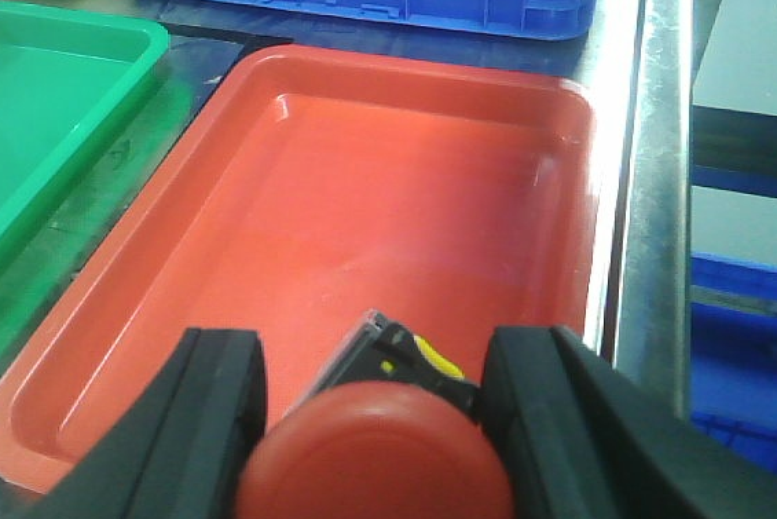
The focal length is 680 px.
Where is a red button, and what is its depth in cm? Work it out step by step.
Position in the image: (370, 467)
Opposite edges: (248, 465), (502, 465)
Span in pixels = 502 - 248 = 254 px
Actual span ≈ 3.3 cm
Depth = focal length × actual span / span in pixels = 680 × 3.3 / 254 = 8.8 cm
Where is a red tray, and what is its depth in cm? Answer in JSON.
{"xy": [391, 176], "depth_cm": 44.1}
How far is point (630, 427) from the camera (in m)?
0.081
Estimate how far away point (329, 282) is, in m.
0.388
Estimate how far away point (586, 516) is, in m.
0.076
